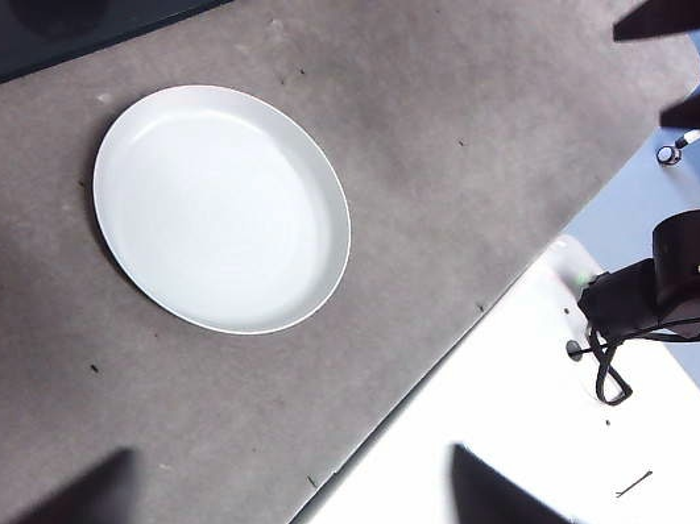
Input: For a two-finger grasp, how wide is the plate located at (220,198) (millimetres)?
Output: That'd be about 188 millimetres.
